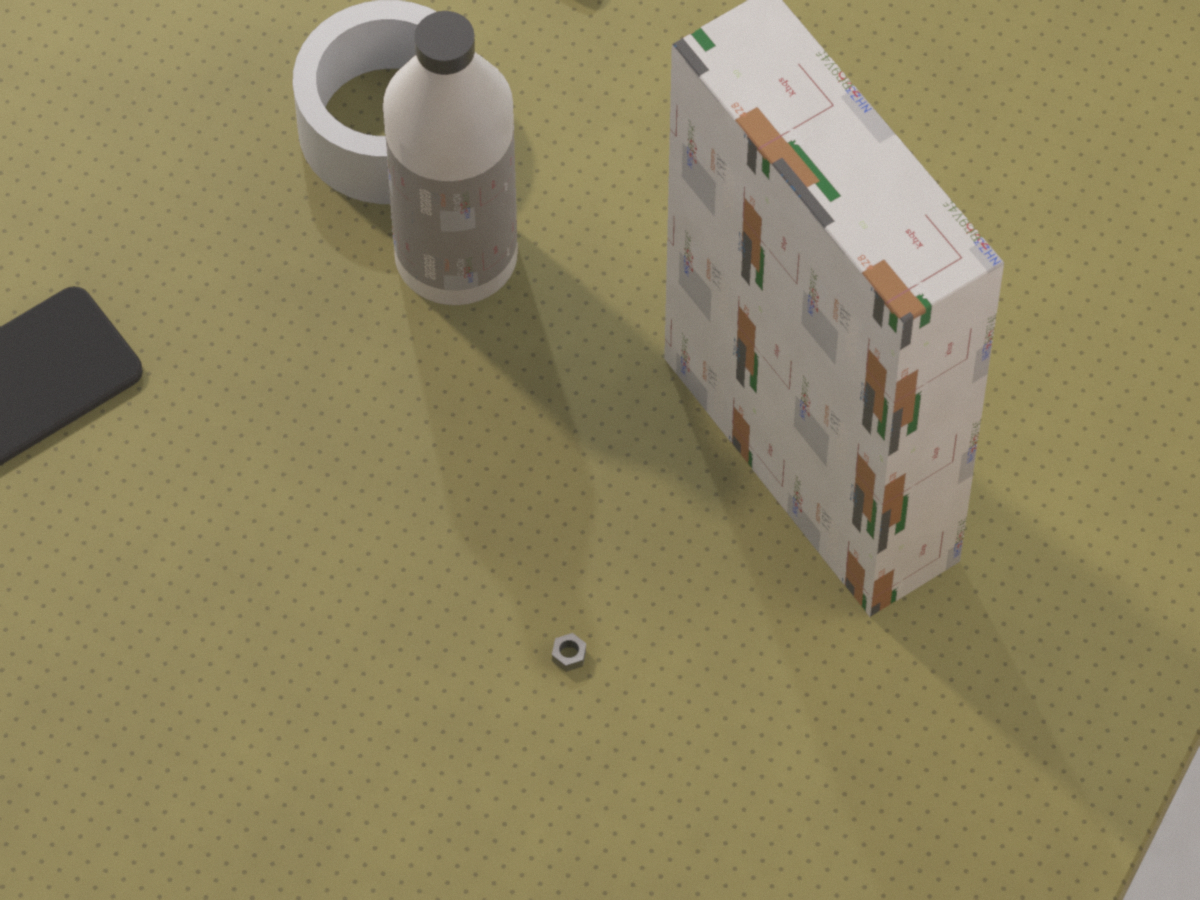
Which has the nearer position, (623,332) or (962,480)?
(962,480)

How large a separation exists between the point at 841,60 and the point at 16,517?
1.713ft

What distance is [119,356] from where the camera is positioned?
2430mm

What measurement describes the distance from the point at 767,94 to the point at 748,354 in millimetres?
193

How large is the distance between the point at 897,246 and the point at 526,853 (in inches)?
15.24

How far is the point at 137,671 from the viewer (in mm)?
2350

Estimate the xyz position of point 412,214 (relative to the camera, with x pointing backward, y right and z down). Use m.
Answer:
(-2.388, -0.098, -0.122)

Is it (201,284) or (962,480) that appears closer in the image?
(962,480)

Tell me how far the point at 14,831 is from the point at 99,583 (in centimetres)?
14.5

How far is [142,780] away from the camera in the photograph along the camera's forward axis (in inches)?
91.34

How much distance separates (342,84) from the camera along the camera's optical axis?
2.52 m

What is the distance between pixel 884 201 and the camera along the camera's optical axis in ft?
7.00

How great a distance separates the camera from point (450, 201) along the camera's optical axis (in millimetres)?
2364

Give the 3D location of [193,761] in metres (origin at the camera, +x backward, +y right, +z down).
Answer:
(-2.325, -0.206, 0.158)

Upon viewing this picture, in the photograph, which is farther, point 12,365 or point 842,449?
point 12,365

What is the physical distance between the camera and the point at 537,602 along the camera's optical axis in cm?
236.9

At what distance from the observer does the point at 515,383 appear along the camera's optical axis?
2.43 meters
